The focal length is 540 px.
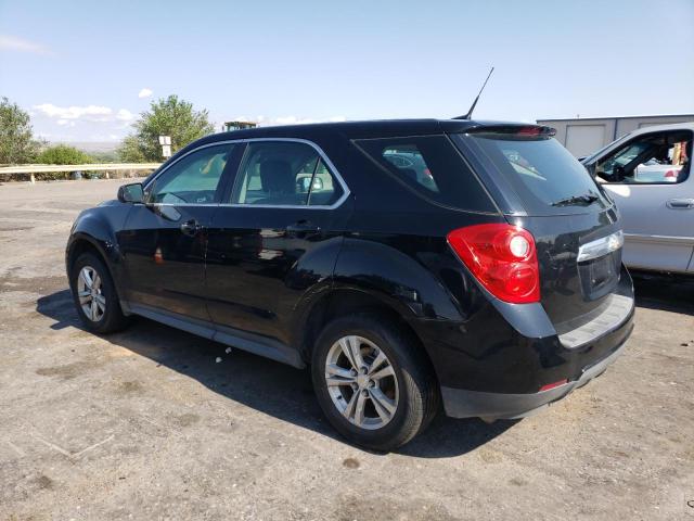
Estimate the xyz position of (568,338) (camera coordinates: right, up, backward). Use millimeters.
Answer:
(1094, -383, -2674)

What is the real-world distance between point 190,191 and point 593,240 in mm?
2842

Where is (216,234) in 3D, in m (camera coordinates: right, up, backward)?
(-0.89, 0.17, -3.70)

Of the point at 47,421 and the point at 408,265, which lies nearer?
the point at 408,265

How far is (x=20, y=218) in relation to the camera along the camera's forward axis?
13289 millimetres

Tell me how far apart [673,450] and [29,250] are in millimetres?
9722

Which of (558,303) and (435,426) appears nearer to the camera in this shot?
(558,303)

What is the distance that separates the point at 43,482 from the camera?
2.76m

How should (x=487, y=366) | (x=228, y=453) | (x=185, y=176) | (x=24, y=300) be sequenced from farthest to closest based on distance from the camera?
1. (x=24, y=300)
2. (x=185, y=176)
3. (x=228, y=453)
4. (x=487, y=366)

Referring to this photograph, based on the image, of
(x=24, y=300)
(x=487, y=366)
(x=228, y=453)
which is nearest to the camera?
(x=487, y=366)

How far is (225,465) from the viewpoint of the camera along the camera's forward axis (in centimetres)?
291

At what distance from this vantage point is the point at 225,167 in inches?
152

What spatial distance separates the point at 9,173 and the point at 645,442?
2933 centimetres

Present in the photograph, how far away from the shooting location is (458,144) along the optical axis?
279 cm

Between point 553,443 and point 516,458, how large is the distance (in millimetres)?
298

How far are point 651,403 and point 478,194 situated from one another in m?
2.10

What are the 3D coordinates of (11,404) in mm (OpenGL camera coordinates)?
(-2246, -961, -3625)

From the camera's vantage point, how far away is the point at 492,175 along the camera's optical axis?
8.82 feet

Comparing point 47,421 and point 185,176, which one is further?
point 185,176

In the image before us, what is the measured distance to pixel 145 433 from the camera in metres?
3.24

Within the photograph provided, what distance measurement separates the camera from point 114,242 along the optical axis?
4.58 metres

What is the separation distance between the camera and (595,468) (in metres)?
2.87

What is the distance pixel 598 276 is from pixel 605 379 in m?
1.35
